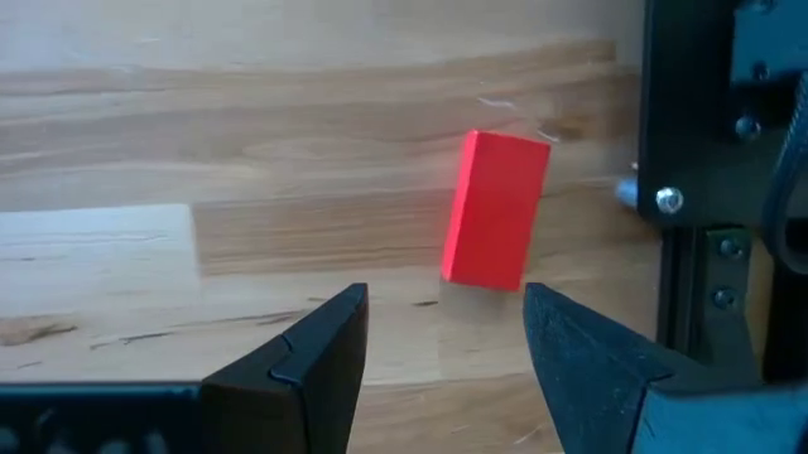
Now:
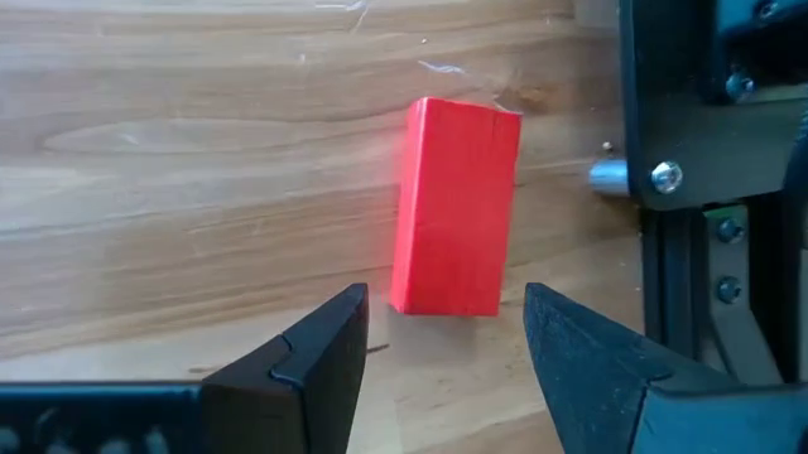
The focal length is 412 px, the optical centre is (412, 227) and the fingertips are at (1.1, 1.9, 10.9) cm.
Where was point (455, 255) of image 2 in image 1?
[488, 246]
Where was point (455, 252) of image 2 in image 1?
[489, 244]
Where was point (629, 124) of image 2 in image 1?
[641, 155]
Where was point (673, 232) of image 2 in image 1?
[686, 244]
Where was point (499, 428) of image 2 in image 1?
[520, 376]
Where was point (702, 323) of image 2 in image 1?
[699, 323]
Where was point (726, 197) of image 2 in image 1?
[729, 220]
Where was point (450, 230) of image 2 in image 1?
[486, 228]
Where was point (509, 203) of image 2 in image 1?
[534, 211]
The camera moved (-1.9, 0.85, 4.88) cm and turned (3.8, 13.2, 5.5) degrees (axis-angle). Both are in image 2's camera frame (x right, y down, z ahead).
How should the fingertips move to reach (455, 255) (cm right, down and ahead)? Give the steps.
Same point in image 1: (488, 246)
Lens distortion: small
With the camera's turn undone = (488, 246) rotated by (-3.8, -13.2, -5.5) degrees = (395, 270)
Shift in x = 395 - 455 = -60 px
Pixels from centre = 395 - 412 = -17 px
Depth = (focal length × move right - pixels from centre × move ahead) / shift = (412 × (-1.9) - (-17) × 4.88) / (-60) = (-782.8 - (-82.96)) / (-60) = -699.84 / (-60) = 11.7 cm
Right of the camera = (x - centre x) × depth / focal length = (455 - 412) × 11.7 / 412 = 1.2 cm
Down from the camera = (y - centre y) × depth / focal length = (255 - 227) × 11.7 / 412 = 0.8 cm
From the fingertips = (right, down, depth) - fingertips = (1.2, 0.8, 11.7) - (1.1, 1.9, 10.9) = (0.1, -1.1, 0.8) cm
Between the fingers? maybe
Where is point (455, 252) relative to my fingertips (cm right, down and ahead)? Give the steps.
Same point in image 1: (489, 244)
Lens distortion: small
With the camera's turn undone = (489, 244) rotated by (-3.8, -13.2, -5.5) degrees = (396, 268)
Shift in x = 396 - 455 = -59 px
Pixels from centre = 396 - 412 = -16 px
Depth = (focal length × move right - pixels from centre × move ahead) / shift = (412 × (-1.9) - (-16) × 4.88) / (-59) = (-782.8 - (-78.08)) / (-59) = -704.72 / (-59) = 11.9 cm
Right of the camera = (x - centre x) × depth / focal length = (455 - 412) × 11.9 / 412 = 1.2 cm
Down from the camera = (y - centre y) × depth / focal length = (252 - 227) × 11.9 / 412 = 0.7 cm
From the fingertips = (right, down, depth) - fingertips = (1.2, 0.7, 11.9) - (1.1, 1.9, 10.9) = (0.1, -1.2, 1.0) cm
Between the fingers? maybe
